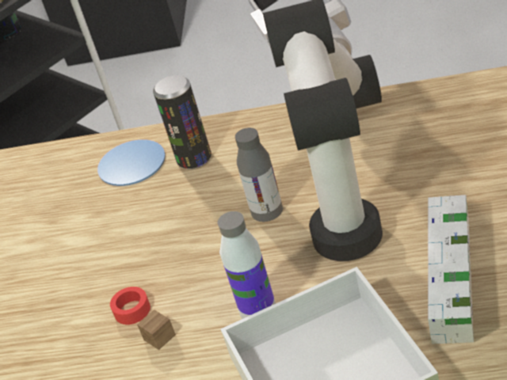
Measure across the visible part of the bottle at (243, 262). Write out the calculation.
True size ≈ 4.3 cm
Edges: (225, 268), (261, 257)
Apparent size = √((261 - 225)² + (268 - 257)²) = 38 px
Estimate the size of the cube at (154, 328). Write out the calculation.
True size ≈ 4.0 cm
Edges: (145, 317), (167, 342)
Apparent size = √((167 - 145)² + (342 - 317)²) = 33 px
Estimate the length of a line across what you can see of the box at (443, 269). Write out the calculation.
True size ≈ 4.7 cm
Edges: (428, 270), (470, 268)
Apparent size = √((470 - 428)² + (270 - 268)²) = 42 px
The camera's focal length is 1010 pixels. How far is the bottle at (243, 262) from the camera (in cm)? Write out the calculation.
Distance = focal length · true size / apparent size = 1010 · 4.3 / 38 = 114.3 cm
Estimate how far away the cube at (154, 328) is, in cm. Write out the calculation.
Distance = focal length · true size / apparent size = 1010 · 4.0 / 33 = 122.4 cm
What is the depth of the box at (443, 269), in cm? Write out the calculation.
Distance = focal length · true size / apparent size = 1010 · 4.7 / 42 = 113.0 cm
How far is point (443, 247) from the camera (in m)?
1.169
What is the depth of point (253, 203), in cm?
131.8
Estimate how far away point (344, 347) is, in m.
1.138
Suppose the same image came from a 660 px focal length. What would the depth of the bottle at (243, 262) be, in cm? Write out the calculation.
Distance = focal length · true size / apparent size = 660 · 4.3 / 38 = 74.7 cm
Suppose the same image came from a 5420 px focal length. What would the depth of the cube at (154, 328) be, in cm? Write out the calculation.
Distance = focal length · true size / apparent size = 5420 · 4.0 / 33 = 657.0 cm
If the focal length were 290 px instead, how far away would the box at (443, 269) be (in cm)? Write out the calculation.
Distance = focal length · true size / apparent size = 290 · 4.7 / 42 = 32.5 cm
